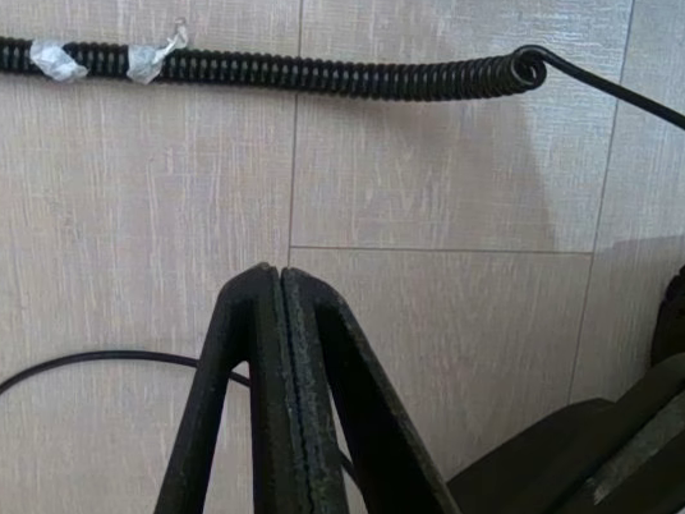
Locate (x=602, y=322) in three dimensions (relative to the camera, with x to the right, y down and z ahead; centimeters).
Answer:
(17.7, 4.7, 60.9)

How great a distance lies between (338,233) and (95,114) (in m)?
0.176

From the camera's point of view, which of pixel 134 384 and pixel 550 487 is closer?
pixel 550 487

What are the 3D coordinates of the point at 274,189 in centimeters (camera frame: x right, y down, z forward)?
(-4.6, -4.3, 55.1)

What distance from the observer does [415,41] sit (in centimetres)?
54.4

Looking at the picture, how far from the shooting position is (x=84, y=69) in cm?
49.7

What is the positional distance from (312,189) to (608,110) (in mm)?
196

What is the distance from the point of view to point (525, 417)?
2.023 ft

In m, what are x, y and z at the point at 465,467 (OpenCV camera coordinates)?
(0.088, 0.155, 0.618)

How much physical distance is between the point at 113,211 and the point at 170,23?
0.406ft

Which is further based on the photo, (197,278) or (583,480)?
(197,278)

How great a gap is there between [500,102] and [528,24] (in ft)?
0.160

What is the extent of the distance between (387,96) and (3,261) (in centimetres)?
27.1

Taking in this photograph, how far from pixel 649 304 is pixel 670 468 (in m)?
0.250

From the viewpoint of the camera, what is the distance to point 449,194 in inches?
22.48

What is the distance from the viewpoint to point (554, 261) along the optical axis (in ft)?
1.946

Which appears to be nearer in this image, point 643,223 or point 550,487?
point 550,487

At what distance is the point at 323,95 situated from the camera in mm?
543

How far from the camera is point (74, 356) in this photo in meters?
0.555

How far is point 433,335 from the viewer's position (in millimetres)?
593

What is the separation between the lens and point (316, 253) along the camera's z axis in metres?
0.565
